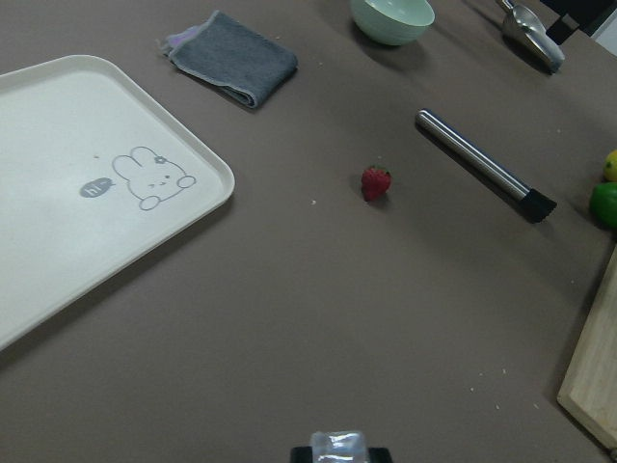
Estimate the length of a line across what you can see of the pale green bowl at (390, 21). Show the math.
Physical size ~ 11.8 cm
Opposite edges: (356, 22), (432, 22)
Size in the image = 432 - 356 = 76 px
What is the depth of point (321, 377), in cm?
34.8
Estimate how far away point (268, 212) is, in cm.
42.5
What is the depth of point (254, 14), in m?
0.616
